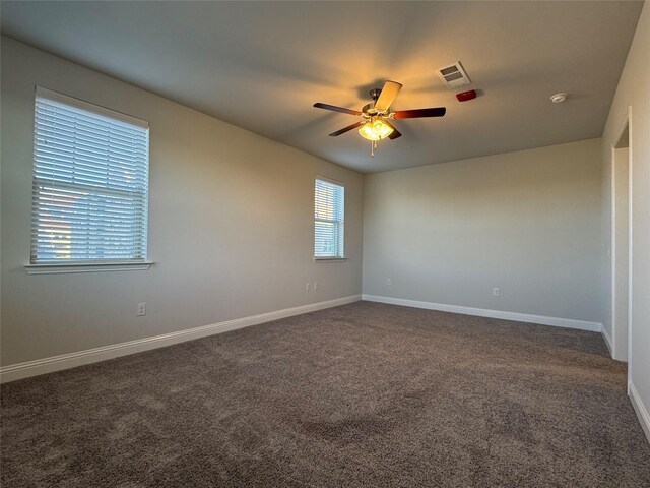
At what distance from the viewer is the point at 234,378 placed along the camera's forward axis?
8.18 feet

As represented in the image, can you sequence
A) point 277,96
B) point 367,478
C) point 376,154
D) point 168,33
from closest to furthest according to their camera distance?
point 367,478
point 168,33
point 277,96
point 376,154

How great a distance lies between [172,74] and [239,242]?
1950mm

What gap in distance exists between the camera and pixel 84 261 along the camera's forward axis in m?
2.73

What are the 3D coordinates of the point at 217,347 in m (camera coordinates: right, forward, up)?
(-1.11, 3.26, -1.07)

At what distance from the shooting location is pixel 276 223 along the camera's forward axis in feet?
14.9

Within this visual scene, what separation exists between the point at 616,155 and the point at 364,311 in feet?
11.9

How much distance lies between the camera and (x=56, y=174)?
8.45 feet

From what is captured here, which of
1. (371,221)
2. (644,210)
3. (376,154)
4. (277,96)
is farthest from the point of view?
(371,221)

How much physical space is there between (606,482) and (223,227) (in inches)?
147

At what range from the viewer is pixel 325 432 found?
5.85ft

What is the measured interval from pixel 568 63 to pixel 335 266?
405 cm

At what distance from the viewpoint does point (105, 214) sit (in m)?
2.86

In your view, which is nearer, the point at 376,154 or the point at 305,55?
the point at 305,55

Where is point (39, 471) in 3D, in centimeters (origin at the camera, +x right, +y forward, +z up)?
(-132, 145, -105)

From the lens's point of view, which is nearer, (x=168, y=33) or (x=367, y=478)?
(x=367, y=478)

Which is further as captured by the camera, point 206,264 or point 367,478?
point 206,264

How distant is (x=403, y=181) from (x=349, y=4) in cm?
413

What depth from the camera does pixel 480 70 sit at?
262 centimetres

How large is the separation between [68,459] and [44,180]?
209cm

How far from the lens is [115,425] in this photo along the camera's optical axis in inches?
71.9

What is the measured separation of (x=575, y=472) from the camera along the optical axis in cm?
149

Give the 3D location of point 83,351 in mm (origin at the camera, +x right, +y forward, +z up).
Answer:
(-2095, 2727, -931)
